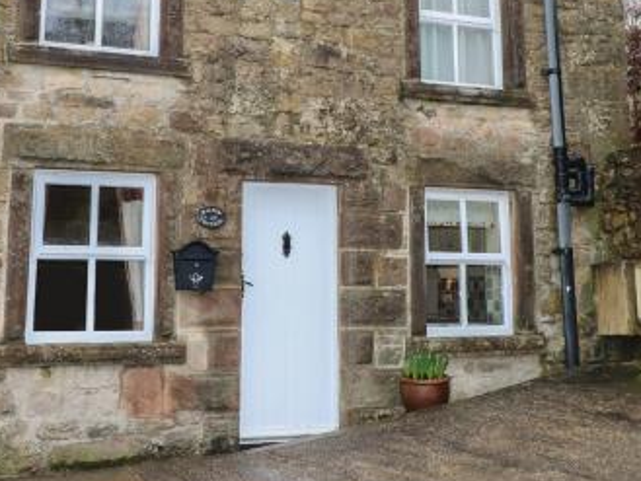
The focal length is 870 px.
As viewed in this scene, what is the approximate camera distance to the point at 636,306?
8577mm

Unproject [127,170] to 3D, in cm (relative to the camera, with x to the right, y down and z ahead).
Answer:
(-165, -61, 736)

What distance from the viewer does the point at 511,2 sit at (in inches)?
353

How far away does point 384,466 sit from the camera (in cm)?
640

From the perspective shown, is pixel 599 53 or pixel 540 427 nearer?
pixel 540 427

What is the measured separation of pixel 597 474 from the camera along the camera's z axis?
5.81 meters

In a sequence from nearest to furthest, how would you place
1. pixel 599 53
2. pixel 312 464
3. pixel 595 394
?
pixel 312 464 < pixel 595 394 < pixel 599 53

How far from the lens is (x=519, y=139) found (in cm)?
889

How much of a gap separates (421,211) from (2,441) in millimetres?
4193

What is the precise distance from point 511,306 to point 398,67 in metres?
2.62

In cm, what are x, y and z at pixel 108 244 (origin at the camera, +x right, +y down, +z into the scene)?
(-181, 2, 739)

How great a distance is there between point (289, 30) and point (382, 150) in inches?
57.4

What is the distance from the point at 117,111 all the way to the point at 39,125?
66cm

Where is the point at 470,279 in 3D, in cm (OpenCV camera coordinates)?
(147, 37, 869)

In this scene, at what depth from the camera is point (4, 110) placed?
701 cm

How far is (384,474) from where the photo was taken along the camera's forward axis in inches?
245

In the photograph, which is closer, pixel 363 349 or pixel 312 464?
pixel 312 464

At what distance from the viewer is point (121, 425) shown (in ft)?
23.8

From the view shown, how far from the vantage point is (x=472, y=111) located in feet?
28.6

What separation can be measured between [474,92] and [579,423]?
339 cm

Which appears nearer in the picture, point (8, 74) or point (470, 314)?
point (8, 74)

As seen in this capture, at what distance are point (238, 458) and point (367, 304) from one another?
1875mm

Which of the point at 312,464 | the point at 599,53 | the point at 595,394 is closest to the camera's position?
the point at 312,464
